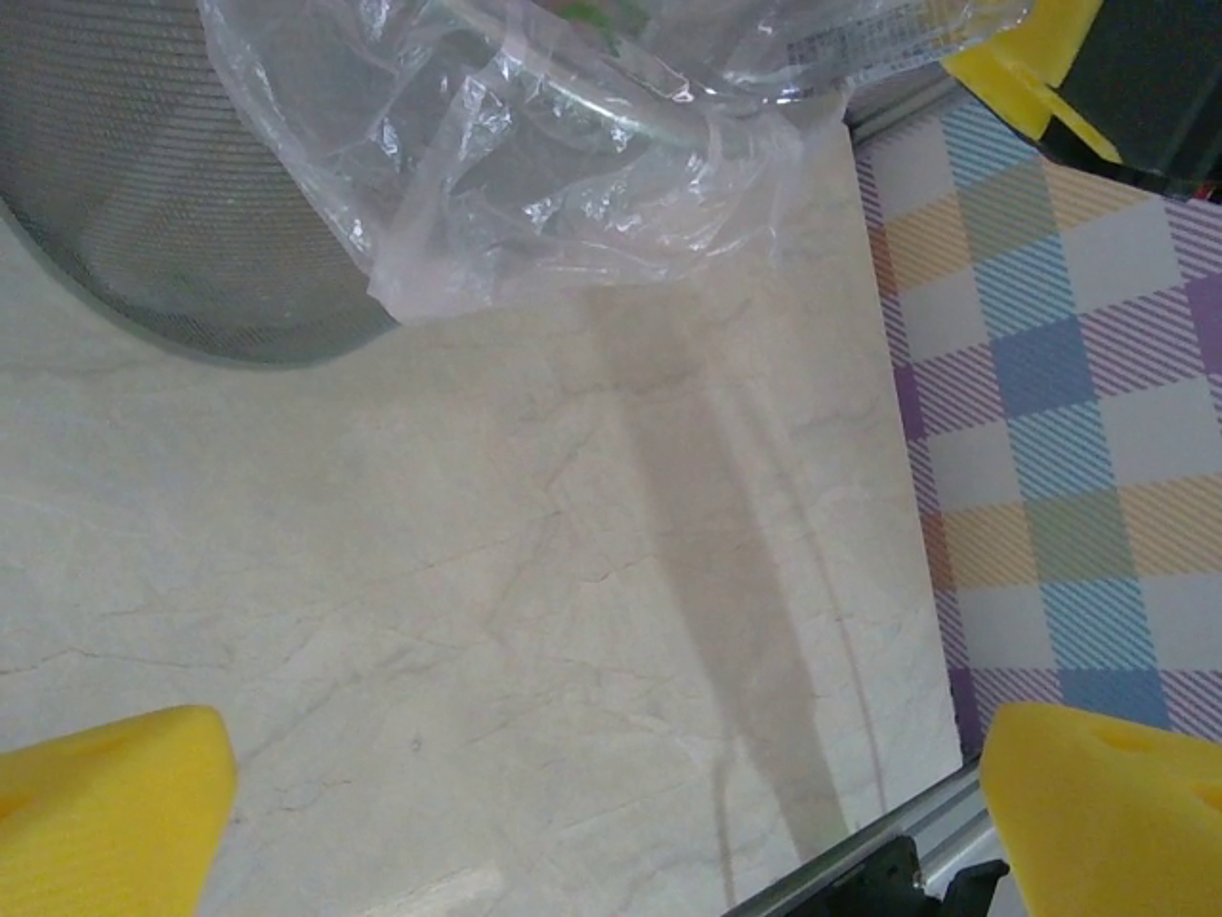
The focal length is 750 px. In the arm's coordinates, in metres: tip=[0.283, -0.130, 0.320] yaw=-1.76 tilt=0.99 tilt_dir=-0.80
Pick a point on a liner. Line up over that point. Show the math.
Liner: pixel (575, 172)
Spot straight below the gripper: (128, 708)
Error right in the image ≈ 0.020 m
Error up in the image ≈ 0.113 m
Image right, in the arm's axes = (cos(yaw), sin(yaw)) = (cos(-1.76), sin(-1.76)) = (-0.188, -0.982)
Image up, in the arm's axes = (-sin(yaw), cos(yaw)) = (0.982, -0.188)
Move = error right × image right + error up × image up = 0.020 × (-0.188, -0.982) + 0.113 × (0.982, -0.188) = (0.107, -0.041) m
Goal = tip + move = (0.283, -0.130) + (0.107, -0.041) = (0.390, -0.171) m
Length of the move = √(0.107² + (-0.041)²) = 0.115 m
Lined up before moving (within 0.02 m)? 0.115 ≥ 0.02, so no
